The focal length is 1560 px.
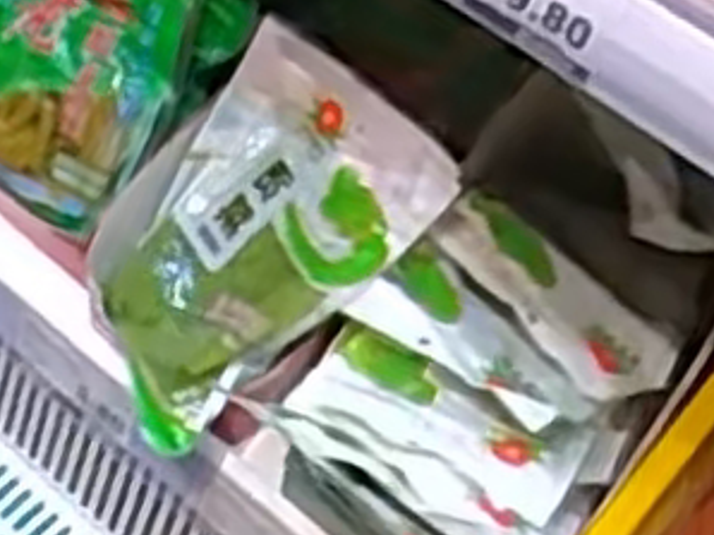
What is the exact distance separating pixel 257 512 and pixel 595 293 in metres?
0.198

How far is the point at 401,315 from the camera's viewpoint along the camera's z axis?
2.353 ft

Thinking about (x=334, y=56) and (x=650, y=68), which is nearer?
(x=650, y=68)

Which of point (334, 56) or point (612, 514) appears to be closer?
point (612, 514)

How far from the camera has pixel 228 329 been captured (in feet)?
2.507

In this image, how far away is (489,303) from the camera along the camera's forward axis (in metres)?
0.744

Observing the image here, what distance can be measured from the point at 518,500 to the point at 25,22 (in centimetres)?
37.9

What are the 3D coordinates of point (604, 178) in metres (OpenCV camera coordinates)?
(0.125, -0.045, 0.802)

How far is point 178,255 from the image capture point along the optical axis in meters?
0.791

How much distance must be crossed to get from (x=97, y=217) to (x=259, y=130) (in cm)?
10.1

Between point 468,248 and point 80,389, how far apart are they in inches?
9.21

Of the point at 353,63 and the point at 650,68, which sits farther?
the point at 353,63

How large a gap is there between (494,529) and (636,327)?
0.161 metres

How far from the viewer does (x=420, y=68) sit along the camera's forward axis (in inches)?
30.29

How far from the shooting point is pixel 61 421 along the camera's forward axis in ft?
2.837

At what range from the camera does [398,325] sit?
28.19 inches

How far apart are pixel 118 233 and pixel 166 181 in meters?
0.040

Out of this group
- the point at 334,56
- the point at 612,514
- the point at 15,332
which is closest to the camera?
the point at 612,514

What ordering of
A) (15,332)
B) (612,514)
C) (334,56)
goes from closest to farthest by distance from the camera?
(612,514) → (334,56) → (15,332)

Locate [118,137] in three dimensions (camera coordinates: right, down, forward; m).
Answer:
(-0.126, -0.068, 0.816)

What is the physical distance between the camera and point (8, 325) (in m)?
0.864

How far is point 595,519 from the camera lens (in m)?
0.710

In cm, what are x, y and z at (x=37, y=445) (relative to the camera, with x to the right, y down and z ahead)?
(-18.2, 10.1, 88.5)
